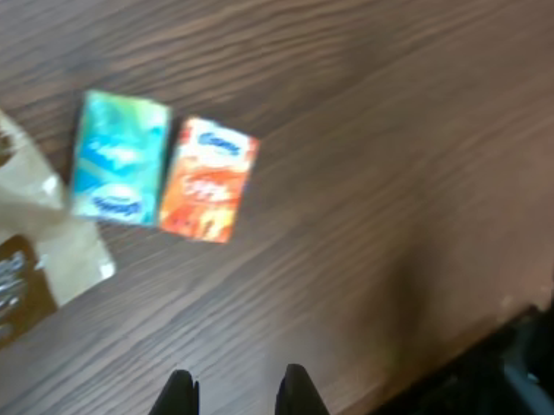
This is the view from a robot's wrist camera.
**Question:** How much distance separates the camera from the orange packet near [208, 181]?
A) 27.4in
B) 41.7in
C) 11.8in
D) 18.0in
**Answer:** C

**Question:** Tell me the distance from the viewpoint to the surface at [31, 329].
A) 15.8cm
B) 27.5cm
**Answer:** B

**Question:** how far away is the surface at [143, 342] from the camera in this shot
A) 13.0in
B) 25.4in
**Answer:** A

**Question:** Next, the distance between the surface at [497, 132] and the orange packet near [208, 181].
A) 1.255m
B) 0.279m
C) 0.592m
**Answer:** B

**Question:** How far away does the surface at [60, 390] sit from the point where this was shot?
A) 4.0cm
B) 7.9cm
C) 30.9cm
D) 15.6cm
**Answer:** C

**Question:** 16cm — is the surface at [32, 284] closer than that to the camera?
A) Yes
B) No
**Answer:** B

